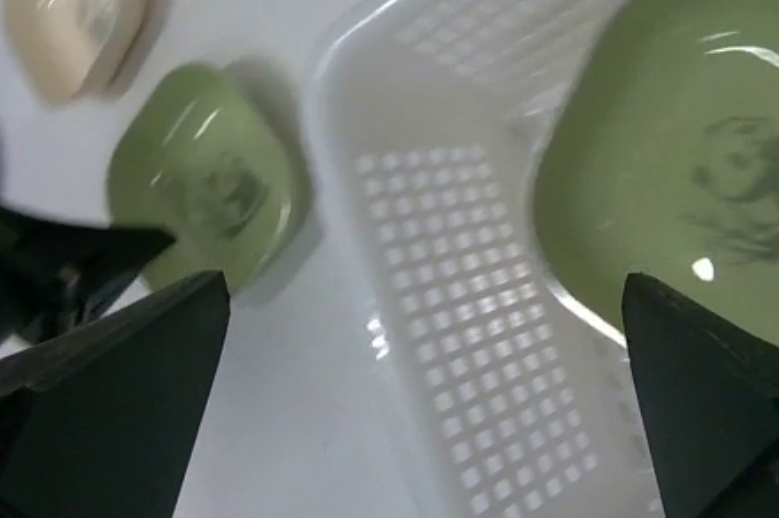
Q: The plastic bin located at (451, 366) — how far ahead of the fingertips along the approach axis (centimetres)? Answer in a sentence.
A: To be level with the plastic bin located at (451, 366), the gripper must still advance 5.1 cm.
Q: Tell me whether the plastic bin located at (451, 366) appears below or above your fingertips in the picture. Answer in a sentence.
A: The plastic bin located at (451, 366) appears below the fingertips in the picture.
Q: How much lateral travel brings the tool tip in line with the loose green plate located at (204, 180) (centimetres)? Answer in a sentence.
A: For the fingers to line up with the loose green plate located at (204, 180), the hand should shift 16.4 cm left.
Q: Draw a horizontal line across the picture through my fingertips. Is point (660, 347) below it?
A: Yes.
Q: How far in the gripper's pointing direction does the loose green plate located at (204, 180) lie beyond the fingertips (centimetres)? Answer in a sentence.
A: The fingertips would draw even with the loose green plate located at (204, 180) after a forward move of 23.6 cm.
